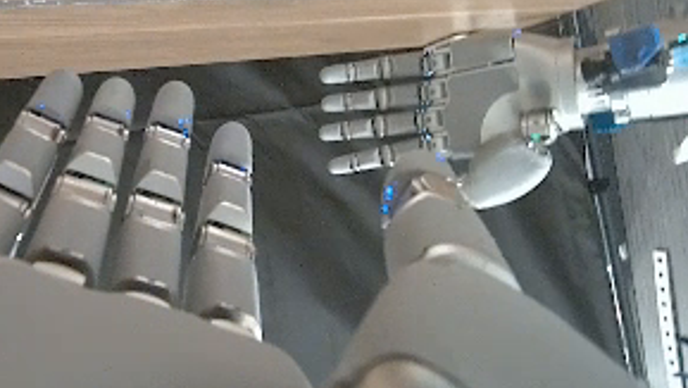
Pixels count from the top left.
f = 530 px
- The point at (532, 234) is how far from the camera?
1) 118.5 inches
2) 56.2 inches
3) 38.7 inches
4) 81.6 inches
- 3
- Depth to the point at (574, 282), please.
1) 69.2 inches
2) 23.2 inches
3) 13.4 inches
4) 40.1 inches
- 4
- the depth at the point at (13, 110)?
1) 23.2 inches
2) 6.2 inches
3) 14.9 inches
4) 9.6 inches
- 1
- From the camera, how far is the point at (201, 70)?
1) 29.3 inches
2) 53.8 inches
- 1
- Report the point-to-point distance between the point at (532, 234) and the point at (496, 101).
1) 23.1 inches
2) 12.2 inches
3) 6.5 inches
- 1
